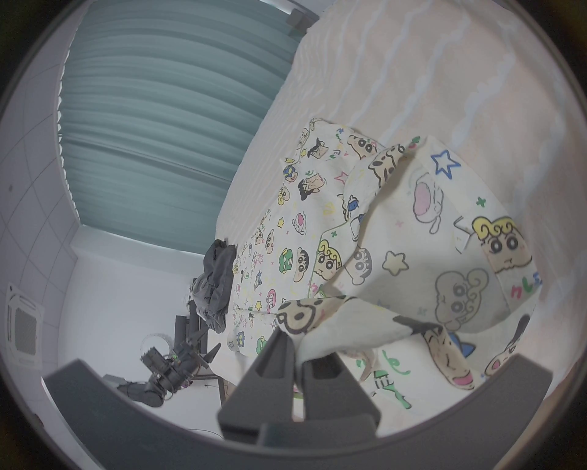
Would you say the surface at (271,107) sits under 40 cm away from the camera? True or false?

False.

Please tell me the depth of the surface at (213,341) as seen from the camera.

Approximately 72.0 cm.

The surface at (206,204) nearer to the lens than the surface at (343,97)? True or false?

False.

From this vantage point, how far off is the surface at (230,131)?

Approximately 126.9 cm.

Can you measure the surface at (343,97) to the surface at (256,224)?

Approximately 38.7 cm.

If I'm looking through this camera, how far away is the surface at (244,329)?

Approximately 36.1 cm.

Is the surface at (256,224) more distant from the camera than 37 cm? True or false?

True.

